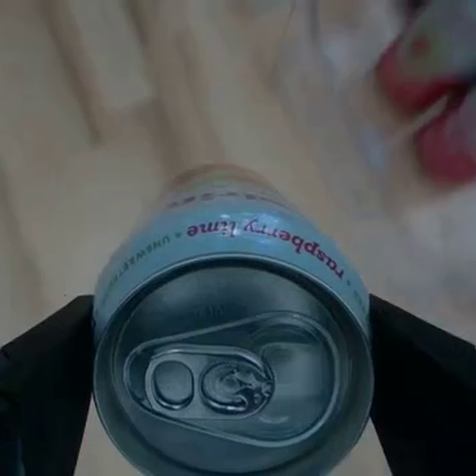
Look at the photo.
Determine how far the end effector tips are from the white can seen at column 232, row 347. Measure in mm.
around 30 mm

